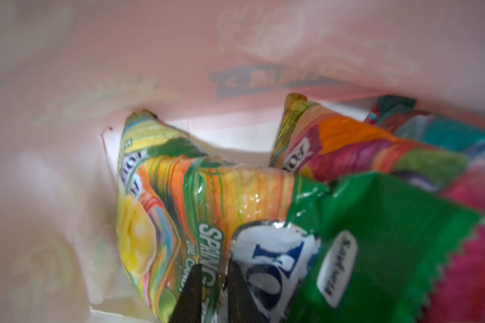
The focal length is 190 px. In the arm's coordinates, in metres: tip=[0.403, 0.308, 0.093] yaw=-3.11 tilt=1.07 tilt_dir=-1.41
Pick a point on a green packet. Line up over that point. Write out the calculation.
Green packet: pixel (205, 206)
Spot straight below the gripper: (211, 275)
Gap right in the image: about 0.003 m
Gap up in the image: about 0.024 m
Image right, in the arm's axes = (cos(yaw), sin(yaw)) = (cos(-3.11), sin(-3.11)) = (-1.000, -0.032)
Image up, in the arm's axes = (-sin(yaw), cos(yaw)) = (0.032, -1.000)
Move = gap right * image right + gap up * image up = 0.003 * (-1.000, -0.032) + 0.024 * (0.032, -1.000) = (-0.002, -0.024) m
Target = tip + move = (0.403, 0.308) + (-0.002, -0.024) = (0.401, 0.284) m
Length of the move = sqrt((-0.002)^2 + (-0.024)^2) = 0.024 m
Lined up to begin with (within 0.02 m)? 0.024 >= 0.02, so no
